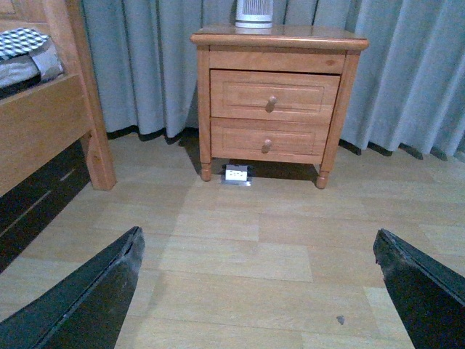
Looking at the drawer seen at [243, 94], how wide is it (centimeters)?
Around 14.0 cm, I'd say.
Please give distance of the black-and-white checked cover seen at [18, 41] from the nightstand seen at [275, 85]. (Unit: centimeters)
They're about 64.5 cm apart.
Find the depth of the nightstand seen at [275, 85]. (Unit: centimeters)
85.2 cm or so.
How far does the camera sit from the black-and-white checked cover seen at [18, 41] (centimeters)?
65.6 cm.
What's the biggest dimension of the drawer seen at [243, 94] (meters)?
About 0.369 m.
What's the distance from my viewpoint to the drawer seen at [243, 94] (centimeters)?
Estimated at 87.1 cm.
